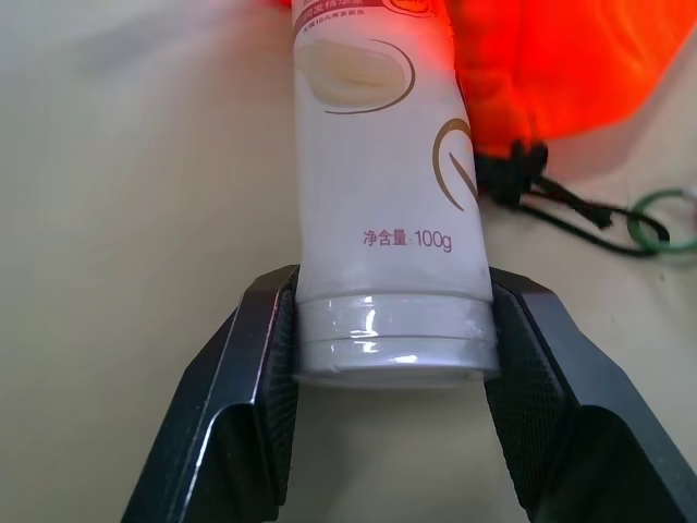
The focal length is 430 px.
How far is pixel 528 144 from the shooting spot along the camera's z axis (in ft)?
0.356

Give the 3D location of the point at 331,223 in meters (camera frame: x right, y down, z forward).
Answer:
(-0.002, -0.007, 0.083)

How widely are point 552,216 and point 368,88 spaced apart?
6.2 cm

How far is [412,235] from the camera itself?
3.10 inches

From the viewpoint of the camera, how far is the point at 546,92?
112 mm

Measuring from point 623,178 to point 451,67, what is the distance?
6.3 centimetres

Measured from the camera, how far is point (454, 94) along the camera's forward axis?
99mm

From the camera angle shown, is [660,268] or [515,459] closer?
[515,459]

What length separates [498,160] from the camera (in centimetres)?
11.0

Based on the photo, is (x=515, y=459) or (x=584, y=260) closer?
(x=515, y=459)

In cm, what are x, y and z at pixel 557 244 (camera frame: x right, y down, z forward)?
(5.7, -0.4, 11.3)

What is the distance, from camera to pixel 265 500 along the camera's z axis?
68mm

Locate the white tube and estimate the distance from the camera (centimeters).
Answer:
[382, 163], 8.5 centimeters

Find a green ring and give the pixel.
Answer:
(652,223)

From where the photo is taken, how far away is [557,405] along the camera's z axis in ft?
0.198

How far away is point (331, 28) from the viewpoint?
98 mm

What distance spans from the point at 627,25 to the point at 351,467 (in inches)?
5.09

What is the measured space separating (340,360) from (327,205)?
31 millimetres
